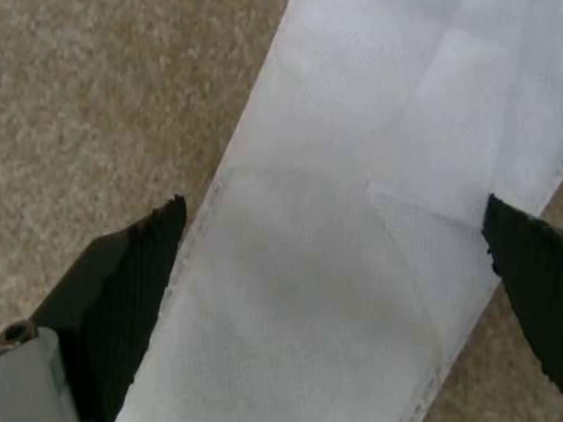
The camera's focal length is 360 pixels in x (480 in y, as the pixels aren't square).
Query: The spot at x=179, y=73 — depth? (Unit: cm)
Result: Approximately 14.2 cm.
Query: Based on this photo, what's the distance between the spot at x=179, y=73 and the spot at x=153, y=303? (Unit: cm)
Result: Approximately 7.1 cm.
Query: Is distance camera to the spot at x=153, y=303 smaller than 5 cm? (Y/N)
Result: N.
